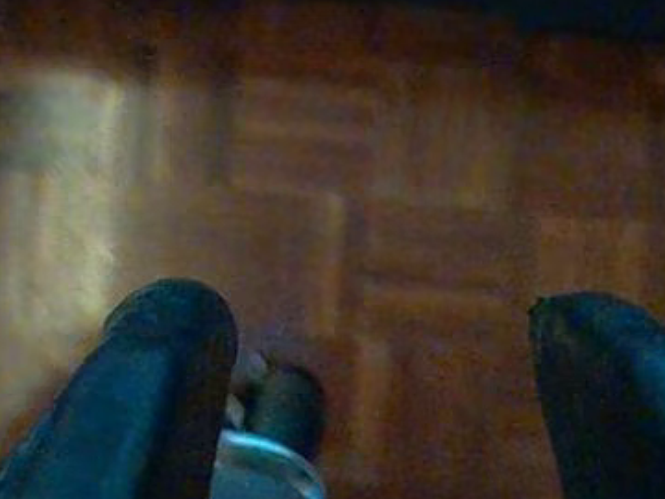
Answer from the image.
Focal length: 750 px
What's the range from the camera to pixel [521, 222]? Reply in plain English.
Answer:
69.6 centimeters.
How far is it from pixel [521, 222] over to pixel [102, 278]? Reply in plain English.
Answer:
My estimate is 38.9 centimeters.
For my depth test, please say which of pixel [102, 427] and pixel [357, 211] is the farther object. Reply in plain English.
Answer:
Pixel [357, 211] is deeper.
Report the depth value at pixel [102, 278]. Reply in plain English.
Answer:
I'd say 67.8 centimeters.
